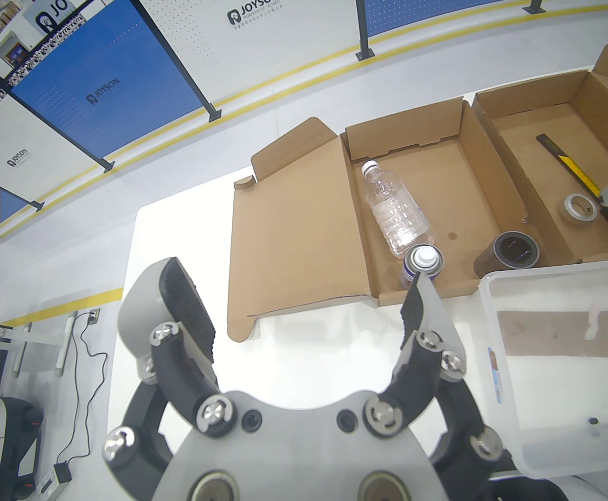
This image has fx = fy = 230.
Distance from camera: which is greater, the translucent plastic bin at (489, 303) or the surface at (92, 312)? Answer: the surface at (92, 312)
Need depth of the surface at (379, 265) from the camera. (in cm) Answer: approximately 37.8 cm
How far away from the viewer does the surface at (302, 338) sit (cm)? Answer: approximately 37.7 cm
Compute the norm of the vector from the surface at (379, 265) to the translucent plastic bin at (489, 303). (in cm) Answer: approximately 16.0 cm
